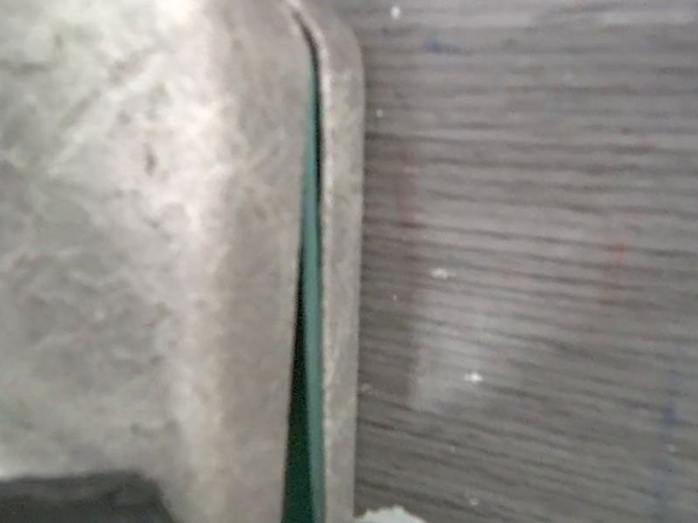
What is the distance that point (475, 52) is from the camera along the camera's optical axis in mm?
72

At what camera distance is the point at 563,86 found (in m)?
0.069

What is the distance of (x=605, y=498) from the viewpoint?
0.263 feet

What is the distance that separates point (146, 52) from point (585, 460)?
0.072m

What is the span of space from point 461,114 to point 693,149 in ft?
0.088

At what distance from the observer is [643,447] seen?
77 mm

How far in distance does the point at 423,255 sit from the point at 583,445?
3.3 centimetres

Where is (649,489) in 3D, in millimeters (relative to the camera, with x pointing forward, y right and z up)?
(78, 40, -28)

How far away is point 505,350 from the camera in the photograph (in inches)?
3.17

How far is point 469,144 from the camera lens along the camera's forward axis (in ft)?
0.247

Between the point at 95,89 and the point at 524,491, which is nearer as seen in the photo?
the point at 95,89

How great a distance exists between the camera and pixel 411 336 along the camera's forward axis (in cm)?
8.5

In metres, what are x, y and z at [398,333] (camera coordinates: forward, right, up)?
(0.086, 0.007, -0.010)

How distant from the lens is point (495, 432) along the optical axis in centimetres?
8.4

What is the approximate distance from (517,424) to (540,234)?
0.085ft

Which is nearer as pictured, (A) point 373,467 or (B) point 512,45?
(B) point 512,45

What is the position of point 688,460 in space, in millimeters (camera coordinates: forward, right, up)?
(75, 44, -24)

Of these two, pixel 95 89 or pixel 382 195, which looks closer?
pixel 95 89

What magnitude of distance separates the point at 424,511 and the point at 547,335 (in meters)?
0.034

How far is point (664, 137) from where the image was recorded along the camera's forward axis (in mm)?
67
